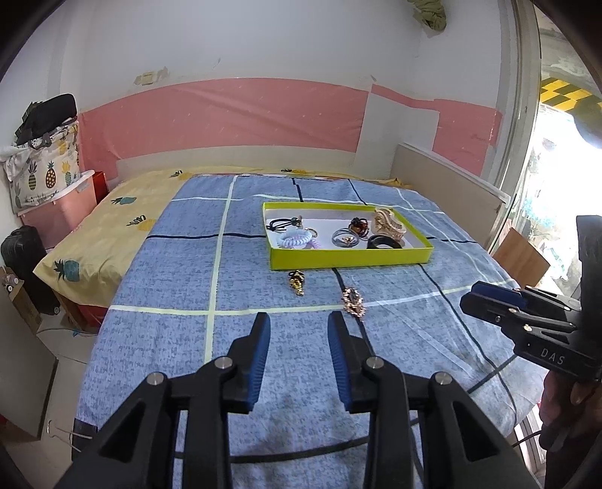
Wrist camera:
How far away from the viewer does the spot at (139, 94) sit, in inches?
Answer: Maybe 37.6in.
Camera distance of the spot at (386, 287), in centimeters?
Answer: 30.3cm, roughly.
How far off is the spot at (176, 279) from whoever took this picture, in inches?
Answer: It's roughly 10.5in from the lens.
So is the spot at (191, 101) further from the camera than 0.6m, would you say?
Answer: Yes.
